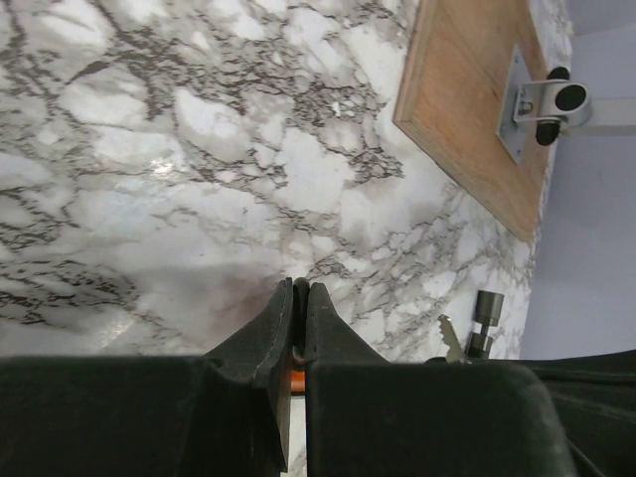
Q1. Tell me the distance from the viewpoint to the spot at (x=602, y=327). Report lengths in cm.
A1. I'd say 69.1 centimetres.

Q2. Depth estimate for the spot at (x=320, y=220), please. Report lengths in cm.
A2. Looks like 22.5 centimetres.

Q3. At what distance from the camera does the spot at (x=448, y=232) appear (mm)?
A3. 374 millimetres, roughly.

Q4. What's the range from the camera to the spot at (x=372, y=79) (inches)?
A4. Its depth is about 9.6 inches.

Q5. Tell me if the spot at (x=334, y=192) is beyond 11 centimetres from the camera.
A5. Yes.

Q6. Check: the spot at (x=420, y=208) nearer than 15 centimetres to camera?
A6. No.

